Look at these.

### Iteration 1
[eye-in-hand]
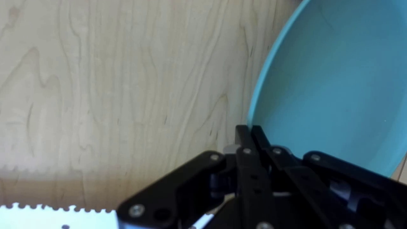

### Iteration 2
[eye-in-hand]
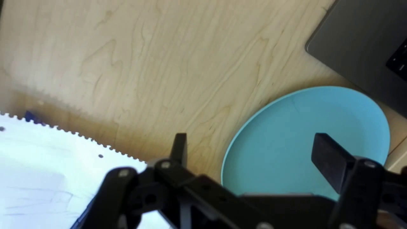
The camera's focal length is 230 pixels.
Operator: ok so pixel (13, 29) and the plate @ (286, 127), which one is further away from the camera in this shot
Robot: The plate @ (286, 127)
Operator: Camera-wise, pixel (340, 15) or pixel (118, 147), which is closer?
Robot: Pixel (340, 15)
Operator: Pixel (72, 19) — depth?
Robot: 249 millimetres
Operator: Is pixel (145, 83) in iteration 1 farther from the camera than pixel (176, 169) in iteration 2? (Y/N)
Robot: Y
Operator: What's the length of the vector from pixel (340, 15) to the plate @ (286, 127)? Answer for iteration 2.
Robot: 156 millimetres
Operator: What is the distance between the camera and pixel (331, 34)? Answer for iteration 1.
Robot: 177 millimetres
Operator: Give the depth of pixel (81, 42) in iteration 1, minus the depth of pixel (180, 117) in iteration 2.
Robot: -128 millimetres
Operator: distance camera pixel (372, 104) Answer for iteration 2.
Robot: 322 millimetres
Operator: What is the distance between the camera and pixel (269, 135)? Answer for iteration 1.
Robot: 189 millimetres
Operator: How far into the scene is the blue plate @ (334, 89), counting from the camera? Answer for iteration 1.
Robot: 198 millimetres
